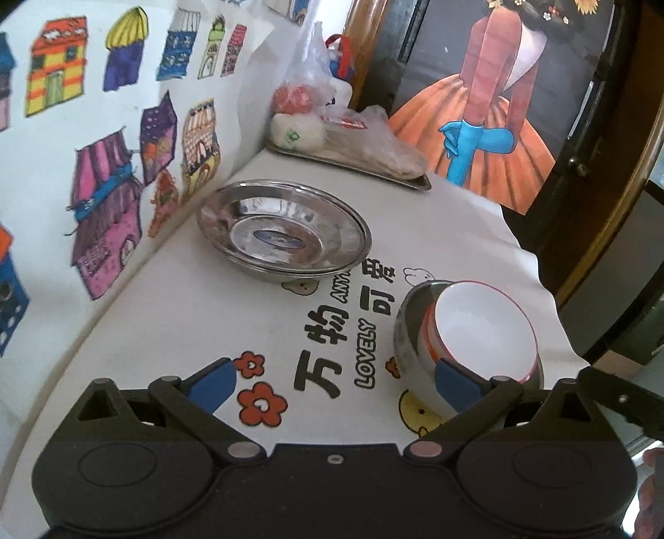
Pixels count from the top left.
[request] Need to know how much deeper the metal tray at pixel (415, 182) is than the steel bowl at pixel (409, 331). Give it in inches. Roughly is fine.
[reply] Around 13 inches deeper.
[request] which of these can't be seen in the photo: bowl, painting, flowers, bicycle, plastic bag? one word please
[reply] bicycle
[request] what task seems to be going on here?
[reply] it looks like the gripper is being used to handle the bowls on the table.
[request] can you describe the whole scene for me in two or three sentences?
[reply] a black gripper with blue pads reaches over a table covered in a white cloth with printed flowers and lettering. there's a shallow shiny metal dish on it, plus some nested bowls on the right and a tray of plastic bags at the back. colorful house drawings are on the wall to the left, and a painting of a figure in an orange skirt is behind the table.
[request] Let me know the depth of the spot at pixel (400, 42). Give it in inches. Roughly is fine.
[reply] The camera is 26 inches from the spot at pixel (400, 42).
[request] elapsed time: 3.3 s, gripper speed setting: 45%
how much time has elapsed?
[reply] 3.3 seconds
